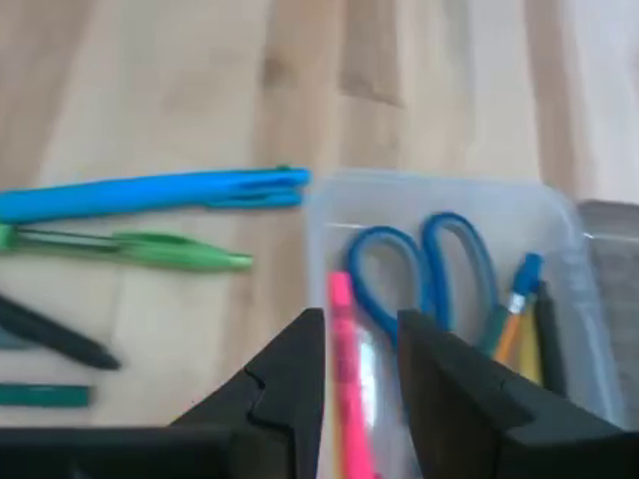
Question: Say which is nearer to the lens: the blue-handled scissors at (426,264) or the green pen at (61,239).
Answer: The green pen.

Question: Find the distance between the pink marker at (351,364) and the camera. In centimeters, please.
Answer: I'd estimate 20.6 cm.

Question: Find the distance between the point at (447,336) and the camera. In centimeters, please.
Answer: 9.0 cm from the camera.

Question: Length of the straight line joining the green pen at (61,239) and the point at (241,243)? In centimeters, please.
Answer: Roughly 7.5 cm in a straight line.

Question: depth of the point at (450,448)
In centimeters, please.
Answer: 7.5 cm from the camera.

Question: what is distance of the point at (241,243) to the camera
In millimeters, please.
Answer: Maybe 224 mm.

